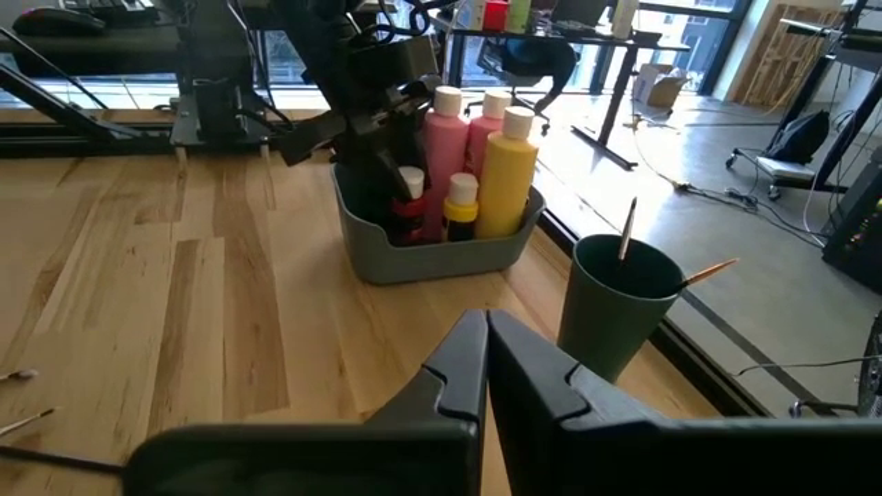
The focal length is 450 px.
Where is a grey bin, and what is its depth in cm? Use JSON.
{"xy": [387, 263], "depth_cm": 41.5}
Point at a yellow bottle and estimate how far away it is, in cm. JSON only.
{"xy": [513, 153], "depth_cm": 40.8}
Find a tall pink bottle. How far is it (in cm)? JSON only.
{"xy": [445, 126], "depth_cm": 42.4}
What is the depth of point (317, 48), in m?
0.370
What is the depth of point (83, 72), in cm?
79.3
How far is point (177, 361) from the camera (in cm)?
33.5
